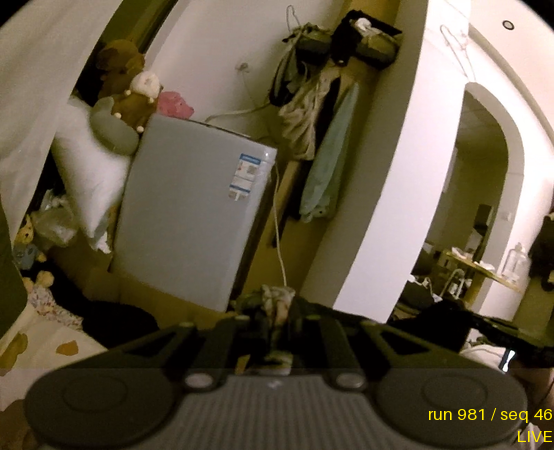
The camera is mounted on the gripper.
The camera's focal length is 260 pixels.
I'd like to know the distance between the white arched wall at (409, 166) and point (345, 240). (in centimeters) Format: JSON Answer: {"result_cm": 32.7}
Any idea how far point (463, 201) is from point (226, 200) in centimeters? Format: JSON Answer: {"result_cm": 351.2}
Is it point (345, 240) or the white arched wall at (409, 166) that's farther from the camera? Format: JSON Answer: {"result": "point (345, 240)"}
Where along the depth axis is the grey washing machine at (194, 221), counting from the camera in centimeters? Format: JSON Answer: {"result_cm": 75.9}
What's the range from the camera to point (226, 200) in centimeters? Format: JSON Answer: {"result_cm": 75.1}
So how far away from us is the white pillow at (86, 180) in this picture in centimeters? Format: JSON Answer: {"result_cm": 60.9}
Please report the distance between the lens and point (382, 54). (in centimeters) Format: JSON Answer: {"result_cm": 77.0}
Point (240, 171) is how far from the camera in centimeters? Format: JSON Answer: {"result_cm": 73.0}
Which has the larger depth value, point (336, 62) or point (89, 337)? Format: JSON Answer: {"result": "point (336, 62)"}
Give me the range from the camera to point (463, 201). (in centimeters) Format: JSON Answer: {"result_cm": 284.2}
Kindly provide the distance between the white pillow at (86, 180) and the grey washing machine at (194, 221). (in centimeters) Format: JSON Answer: {"result_cm": 38.2}
